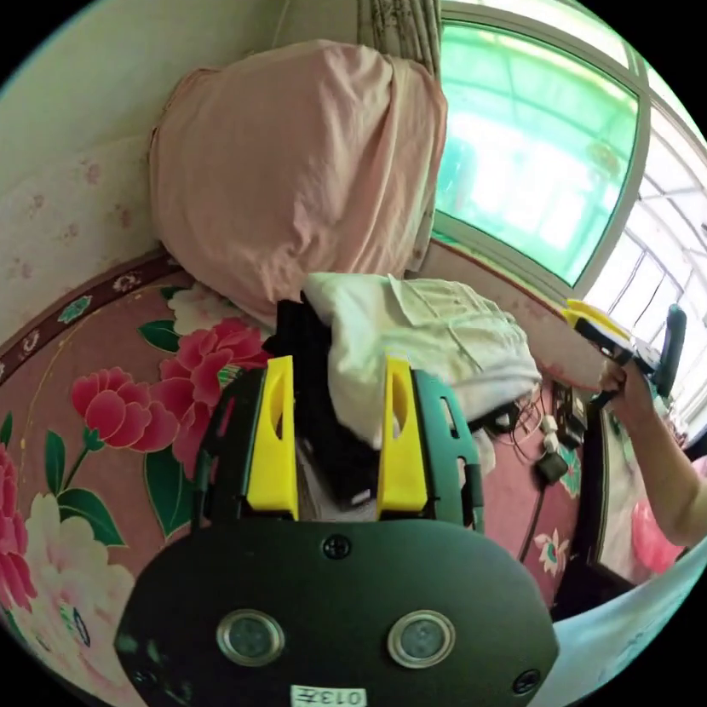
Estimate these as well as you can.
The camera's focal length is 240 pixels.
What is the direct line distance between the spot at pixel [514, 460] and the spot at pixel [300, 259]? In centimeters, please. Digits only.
79.0
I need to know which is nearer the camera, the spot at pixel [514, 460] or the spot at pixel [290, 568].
spot at pixel [290, 568]
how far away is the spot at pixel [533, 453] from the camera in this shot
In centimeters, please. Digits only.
54.1
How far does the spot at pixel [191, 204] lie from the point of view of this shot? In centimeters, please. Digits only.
61.4
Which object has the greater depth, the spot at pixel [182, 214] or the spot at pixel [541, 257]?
spot at pixel [541, 257]
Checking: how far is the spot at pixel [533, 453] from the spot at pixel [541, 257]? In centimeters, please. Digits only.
78.2
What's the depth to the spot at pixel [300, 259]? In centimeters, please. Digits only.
61.8
